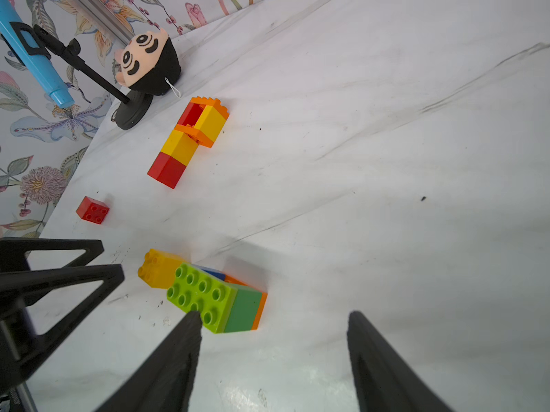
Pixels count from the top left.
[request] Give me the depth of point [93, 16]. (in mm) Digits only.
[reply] 603
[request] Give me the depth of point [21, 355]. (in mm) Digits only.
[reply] 143
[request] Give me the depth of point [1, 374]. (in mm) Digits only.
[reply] 134
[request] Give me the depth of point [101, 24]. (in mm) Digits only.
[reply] 619
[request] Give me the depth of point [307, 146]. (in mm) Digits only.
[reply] 262
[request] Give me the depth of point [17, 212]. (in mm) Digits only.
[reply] 555
